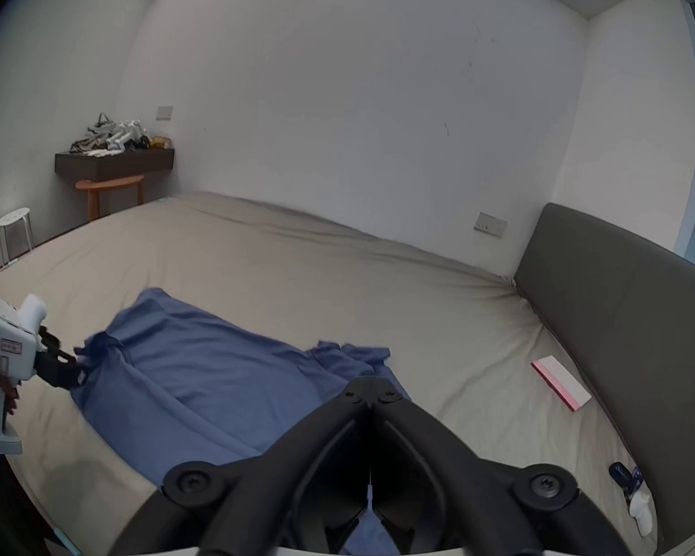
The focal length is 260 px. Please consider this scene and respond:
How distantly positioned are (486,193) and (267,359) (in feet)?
4.08

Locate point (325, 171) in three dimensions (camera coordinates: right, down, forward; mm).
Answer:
(-125, -552, 1249)

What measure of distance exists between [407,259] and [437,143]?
60.4 cm

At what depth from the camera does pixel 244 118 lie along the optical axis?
119.4 cm

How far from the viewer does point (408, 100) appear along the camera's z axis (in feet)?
3.35

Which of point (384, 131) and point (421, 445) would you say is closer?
point (421, 445)

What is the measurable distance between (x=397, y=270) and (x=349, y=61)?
42.52 inches

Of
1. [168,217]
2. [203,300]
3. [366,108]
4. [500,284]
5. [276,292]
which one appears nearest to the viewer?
[203,300]

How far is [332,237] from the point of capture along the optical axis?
3.825 ft

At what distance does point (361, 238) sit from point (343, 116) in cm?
63.3

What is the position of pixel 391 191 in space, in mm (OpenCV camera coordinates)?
(217, -438, 1233)

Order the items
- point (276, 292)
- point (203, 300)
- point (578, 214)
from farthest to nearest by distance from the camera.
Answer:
point (578, 214) → point (276, 292) → point (203, 300)

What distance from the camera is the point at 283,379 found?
17.37 inches

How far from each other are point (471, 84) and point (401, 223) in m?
0.83

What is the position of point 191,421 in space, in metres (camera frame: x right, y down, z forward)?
(-0.248, 0.222, 0.313)

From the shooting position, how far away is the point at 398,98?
1027 mm

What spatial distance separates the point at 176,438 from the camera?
0.28 m

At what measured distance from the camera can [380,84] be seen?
1012 millimetres

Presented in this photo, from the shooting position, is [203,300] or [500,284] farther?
[500,284]

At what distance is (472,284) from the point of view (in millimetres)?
1063

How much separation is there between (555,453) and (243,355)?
69.6 cm

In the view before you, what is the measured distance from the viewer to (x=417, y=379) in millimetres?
510

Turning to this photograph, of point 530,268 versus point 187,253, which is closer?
point 187,253
